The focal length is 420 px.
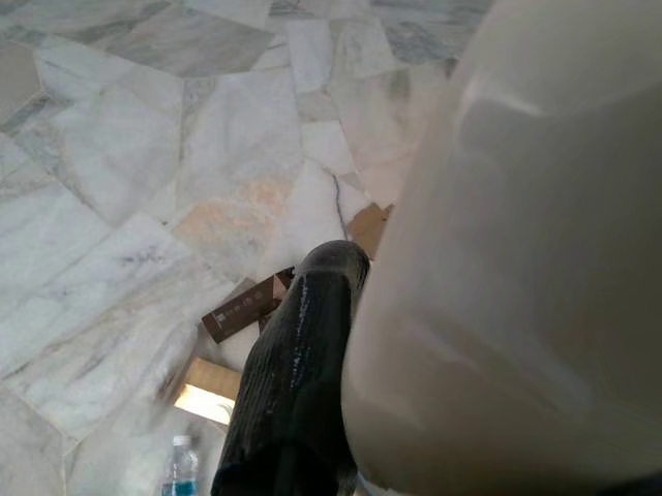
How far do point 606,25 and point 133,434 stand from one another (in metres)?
0.810

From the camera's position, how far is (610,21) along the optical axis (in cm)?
8.1

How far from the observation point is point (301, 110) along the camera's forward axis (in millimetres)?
1108

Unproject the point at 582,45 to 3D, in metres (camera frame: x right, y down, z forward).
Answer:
(0.050, -0.040, 0.084)

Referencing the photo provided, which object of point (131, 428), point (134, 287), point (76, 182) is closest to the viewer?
point (131, 428)

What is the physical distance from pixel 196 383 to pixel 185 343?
0.087 m

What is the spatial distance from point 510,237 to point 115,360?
0.836 metres

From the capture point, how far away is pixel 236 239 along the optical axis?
90.1cm

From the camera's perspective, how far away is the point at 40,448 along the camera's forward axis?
2.268 ft

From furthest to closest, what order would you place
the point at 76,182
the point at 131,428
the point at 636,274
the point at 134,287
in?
the point at 76,182
the point at 134,287
the point at 131,428
the point at 636,274

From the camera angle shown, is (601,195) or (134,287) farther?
(134,287)

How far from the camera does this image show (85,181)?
97.8 centimetres

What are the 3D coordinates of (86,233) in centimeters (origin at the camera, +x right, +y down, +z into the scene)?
(-54.3, -2.5, 90.6)

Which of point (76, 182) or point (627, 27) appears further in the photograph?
point (76, 182)

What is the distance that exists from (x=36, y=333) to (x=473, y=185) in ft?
3.073

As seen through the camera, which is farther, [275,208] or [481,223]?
[275,208]

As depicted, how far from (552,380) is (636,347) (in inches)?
0.63

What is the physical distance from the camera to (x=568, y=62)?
0.085 metres

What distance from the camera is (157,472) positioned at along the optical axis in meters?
0.662

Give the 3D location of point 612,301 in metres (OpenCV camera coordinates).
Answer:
(0.052, 0.011, 0.078)

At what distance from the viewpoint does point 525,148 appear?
0.089 metres

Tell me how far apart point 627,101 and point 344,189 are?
90.2 cm

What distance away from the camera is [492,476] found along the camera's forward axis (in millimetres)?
84
